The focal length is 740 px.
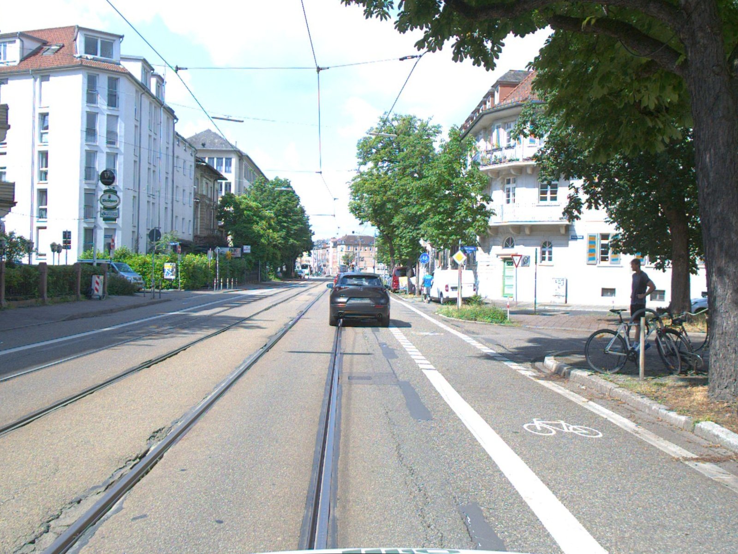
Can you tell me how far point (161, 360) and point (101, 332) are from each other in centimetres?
656

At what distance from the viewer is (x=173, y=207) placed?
7289 cm

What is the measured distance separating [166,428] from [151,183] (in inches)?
2366

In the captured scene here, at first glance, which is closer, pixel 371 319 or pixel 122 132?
pixel 371 319

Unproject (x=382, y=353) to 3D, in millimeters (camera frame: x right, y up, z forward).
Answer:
(256, -1423, 14474)

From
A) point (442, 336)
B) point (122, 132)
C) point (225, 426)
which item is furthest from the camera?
point (122, 132)

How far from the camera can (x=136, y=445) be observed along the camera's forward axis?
6.52m

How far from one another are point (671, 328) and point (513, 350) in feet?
18.3

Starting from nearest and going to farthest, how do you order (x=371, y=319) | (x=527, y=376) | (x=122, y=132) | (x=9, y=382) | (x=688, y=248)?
1. (x=9, y=382)
2. (x=527, y=376)
3. (x=371, y=319)
4. (x=688, y=248)
5. (x=122, y=132)

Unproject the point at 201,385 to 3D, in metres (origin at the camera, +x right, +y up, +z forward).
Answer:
(-2.23, -1.38, 9.92)

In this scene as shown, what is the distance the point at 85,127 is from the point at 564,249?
3516cm

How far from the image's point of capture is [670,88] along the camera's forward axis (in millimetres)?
10321

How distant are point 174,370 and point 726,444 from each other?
302 inches

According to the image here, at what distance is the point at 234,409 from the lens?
8.35 meters

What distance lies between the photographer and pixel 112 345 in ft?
50.0

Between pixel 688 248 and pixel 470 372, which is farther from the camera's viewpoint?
pixel 688 248

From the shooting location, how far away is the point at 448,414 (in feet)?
27.6

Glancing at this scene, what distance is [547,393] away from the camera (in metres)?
10.4

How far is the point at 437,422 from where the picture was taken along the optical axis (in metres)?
7.90

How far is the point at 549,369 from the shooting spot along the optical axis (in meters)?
13.5

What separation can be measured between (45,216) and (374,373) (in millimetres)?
50748

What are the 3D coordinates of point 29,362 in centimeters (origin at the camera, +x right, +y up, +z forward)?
(-555, -133, 1213)

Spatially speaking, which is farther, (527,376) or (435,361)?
(435,361)
